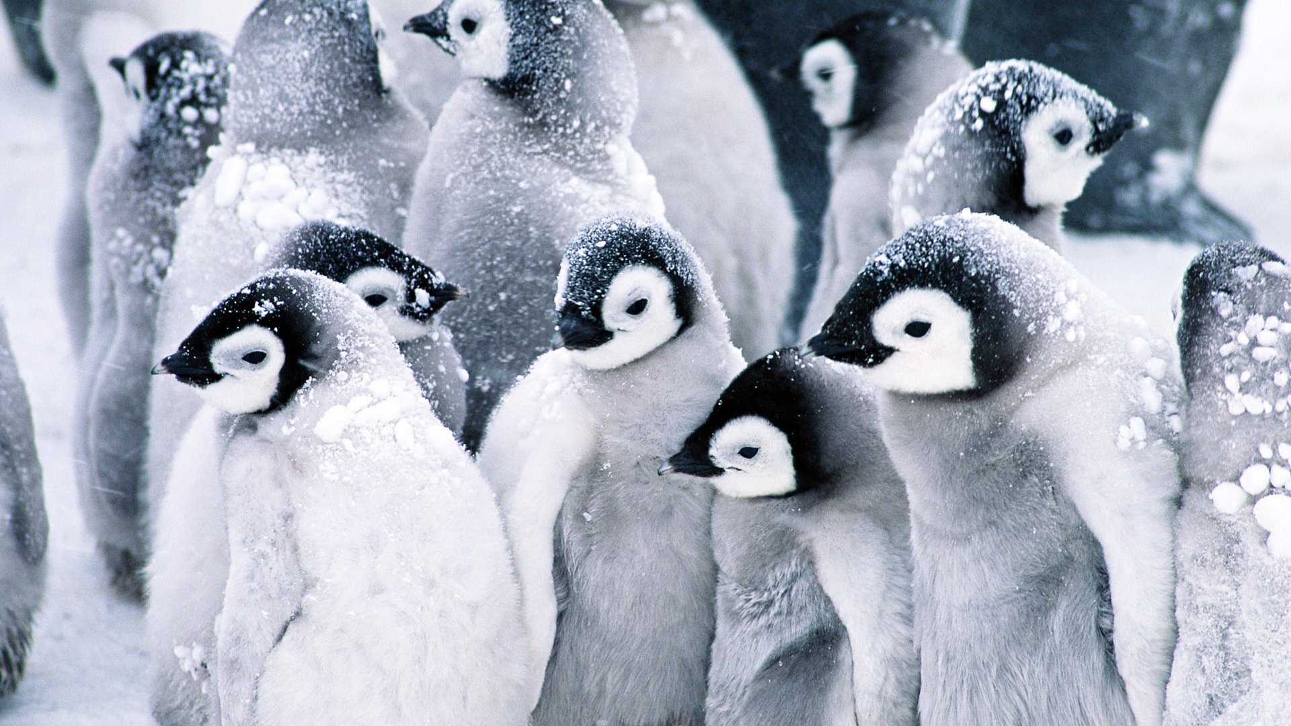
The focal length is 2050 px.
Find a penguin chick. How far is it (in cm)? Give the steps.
Pixel: (137, 273)
Endpoints: (113, 583), (172, 33)
Span in pixels = sqrt((172 - 113)**2 + (583 - 33)**2) = 553 px
Real span ~ 43.0 cm
Distance from the camera = focal length * real span / span in pixels = 2050 * 43.0 / 553 = 159.4 cm
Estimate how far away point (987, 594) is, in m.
1.144
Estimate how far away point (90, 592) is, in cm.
158.1
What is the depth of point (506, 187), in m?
1.436
